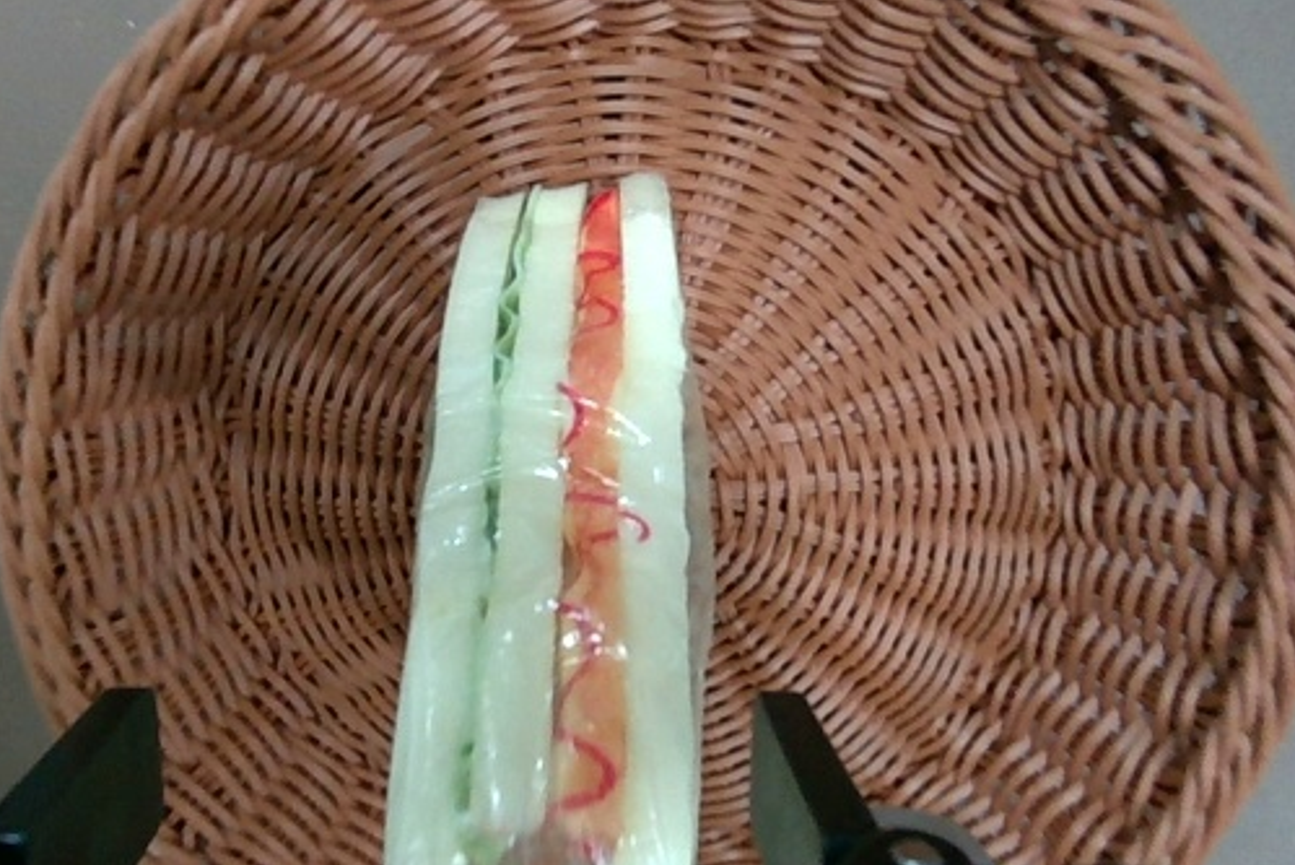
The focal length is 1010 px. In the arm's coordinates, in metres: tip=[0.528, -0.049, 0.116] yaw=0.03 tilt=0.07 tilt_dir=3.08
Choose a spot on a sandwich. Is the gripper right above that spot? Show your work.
Sandwich: pixel (556, 551)
Spot straight below the gripper: (464, 704)
Gap right in the picture ≈ 0.015 m
Gap up in the picture ≈ 0.021 m
Picture right, in the arm's axes = (cos(yaw), sin(yaw)) = (cos(0.03), sin(0.03)) = (1.000, 0.030)
Picture up, in the arm's axes = (-sin(yaw), cos(yaw)) = (-0.030, 1.000)
Move = gap right · picture right + gap up · picture up = 0.015 · (1.000, 0.030) + 0.021 · (-0.030, 1.000) = (0.014, 0.021) m
Target = tip + move = (0.528, -0.049) + (0.014, 0.021) = (0.542, -0.028) m
Distance to move = √(0.014² + 0.021²) = 0.025 m
Lined up (within 0.02 m)? 0.025 ≥ 0.02, so no
